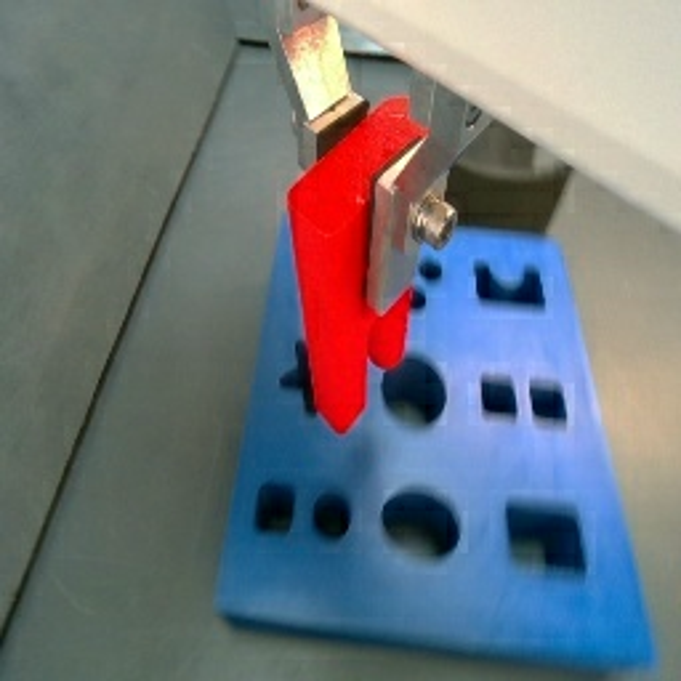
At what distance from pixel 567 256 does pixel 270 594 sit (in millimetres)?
354

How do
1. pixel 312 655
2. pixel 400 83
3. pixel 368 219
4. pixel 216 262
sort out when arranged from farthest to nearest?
pixel 400 83, pixel 216 262, pixel 312 655, pixel 368 219

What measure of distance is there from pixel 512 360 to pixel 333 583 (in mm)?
165

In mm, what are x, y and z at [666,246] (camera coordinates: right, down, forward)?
(327, -72, 404)

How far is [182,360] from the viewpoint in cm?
34.5

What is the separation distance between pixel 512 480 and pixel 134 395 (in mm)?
280

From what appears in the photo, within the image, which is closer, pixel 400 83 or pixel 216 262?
pixel 216 262

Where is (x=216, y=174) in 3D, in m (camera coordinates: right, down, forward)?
(-0.125, -0.137, 0.448)

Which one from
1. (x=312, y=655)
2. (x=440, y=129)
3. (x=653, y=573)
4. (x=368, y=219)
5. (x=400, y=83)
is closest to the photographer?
(x=440, y=129)

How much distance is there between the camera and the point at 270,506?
26.4 cm

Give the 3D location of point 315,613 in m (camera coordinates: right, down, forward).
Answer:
(-0.009, 0.107, 0.218)

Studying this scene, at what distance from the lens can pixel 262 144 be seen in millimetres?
471

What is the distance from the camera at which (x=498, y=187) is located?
371 mm

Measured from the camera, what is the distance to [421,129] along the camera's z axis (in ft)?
0.432

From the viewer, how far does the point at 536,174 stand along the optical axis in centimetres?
36.2

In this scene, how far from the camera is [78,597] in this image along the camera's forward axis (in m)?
0.266

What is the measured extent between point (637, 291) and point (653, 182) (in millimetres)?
397

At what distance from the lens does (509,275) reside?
12.69 inches

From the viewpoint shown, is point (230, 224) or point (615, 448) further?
point (230, 224)

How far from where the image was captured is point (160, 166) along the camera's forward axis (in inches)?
16.60

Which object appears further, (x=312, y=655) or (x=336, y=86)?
(x=312, y=655)

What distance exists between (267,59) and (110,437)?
420 millimetres

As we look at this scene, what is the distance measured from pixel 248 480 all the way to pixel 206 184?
281mm
